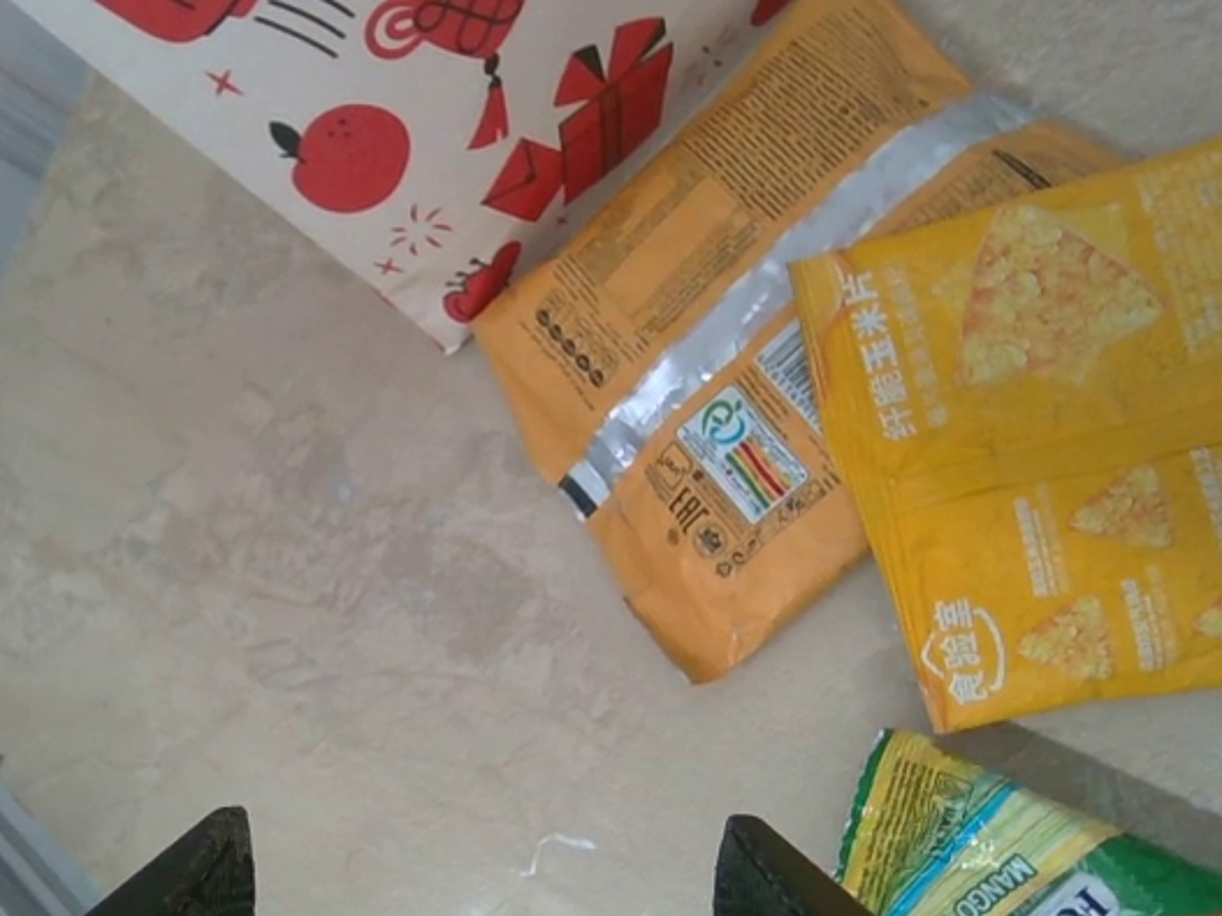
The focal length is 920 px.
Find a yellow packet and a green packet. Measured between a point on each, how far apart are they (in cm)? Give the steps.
Yellow packet: pixel (1042, 441), depth ≈ 22.7 cm
Green packet: pixel (1019, 905), depth ≈ 21.0 cm
Gap in the image plane ≈ 11.1 cm
Depth gap = 22.7 - 21.0 = 1.7 cm
Distance = √(gap in the image plane² + depth gap²) = √(11.1² + 1.7²) = 11.2 cm
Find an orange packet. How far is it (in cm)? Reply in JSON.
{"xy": [717, 395], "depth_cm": 27.7}
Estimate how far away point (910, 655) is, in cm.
26.0
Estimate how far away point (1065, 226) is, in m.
0.220
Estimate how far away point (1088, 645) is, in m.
0.215
